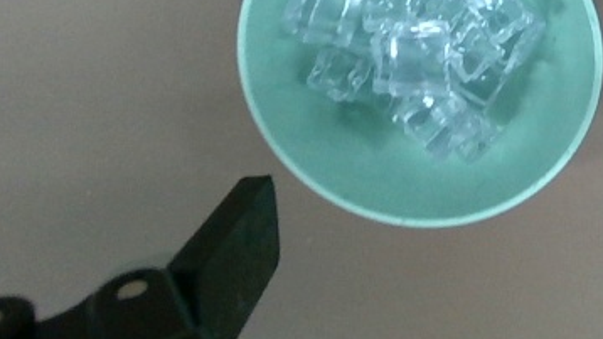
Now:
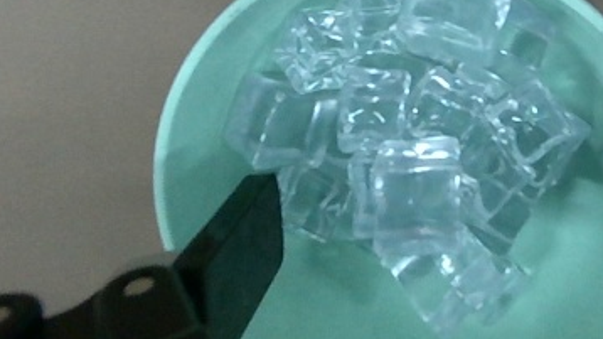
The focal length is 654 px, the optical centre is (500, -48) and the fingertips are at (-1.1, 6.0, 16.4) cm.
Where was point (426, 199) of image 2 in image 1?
[425, 63]
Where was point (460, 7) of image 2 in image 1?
out of view
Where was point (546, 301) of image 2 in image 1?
[511, 147]
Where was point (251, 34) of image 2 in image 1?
out of view
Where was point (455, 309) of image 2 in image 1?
[445, 146]
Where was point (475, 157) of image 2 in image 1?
[461, 38]
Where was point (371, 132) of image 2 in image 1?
[386, 19]
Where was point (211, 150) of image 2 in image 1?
[274, 32]
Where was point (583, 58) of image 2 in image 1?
out of view
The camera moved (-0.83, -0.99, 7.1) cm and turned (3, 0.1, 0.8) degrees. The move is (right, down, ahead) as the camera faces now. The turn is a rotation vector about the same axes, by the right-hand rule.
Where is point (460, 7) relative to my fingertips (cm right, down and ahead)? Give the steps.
In image 1: out of view, so can't triangulate
Depth ≈ 17.3 cm
Right of the camera = (x − centre x) × depth ÷ focal length = (460 − 500) × 17.3 ÷ 654 = -1.1 cm
Down from the camera = (y − centre y) × depth ÷ focal length = (7 − (-48)) × 17.3 ÷ 654 = 1.5 cm
From the fingertips = (right, down, depth) − fingertips = (-1.1, 1.5, 17.3) − (-1.1, 6.0, 16.4) = (0.0, -4.5, 0.9) cm
Between the fingers? no
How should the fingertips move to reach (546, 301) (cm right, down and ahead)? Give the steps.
In image 1: (511, 147)
Lens distortion: small
Corrected for the turn = (511, 147) rotated by (-3, -0.1, -0.8) degrees = (513, 185)
Shift in y = 185 − 301 = -116 px
Pixels from centre = 185 − (-48) = 233 px
Depth = (focal length × move down − pixels from centre × move ahead) ÷ shift = (654 × (-0.99) − 233 × 7.1) ÷ (-116) = (-647.46 − 1654.3) ÷ (-116) = -2301.76 ÷ (-116) = 19.8 cm
Right of the camera = (x − centre x) × depth ÷ focal length = (546 − 500) × 19.8 ÷ 654 = 1.4 cm
Down from the camera = (y − centre y) × depth ÷ focal length = (301 − (-48)) × 19.8 ÷ 654 = 10.6 cm
From the fingertips = (right, down, depth) − fingertips = (1.4, 10.6, 19.8) − (-1.1, 6.0, 16.4) = (2.5, 4.6, 3.4) cm
Between the fingers? no
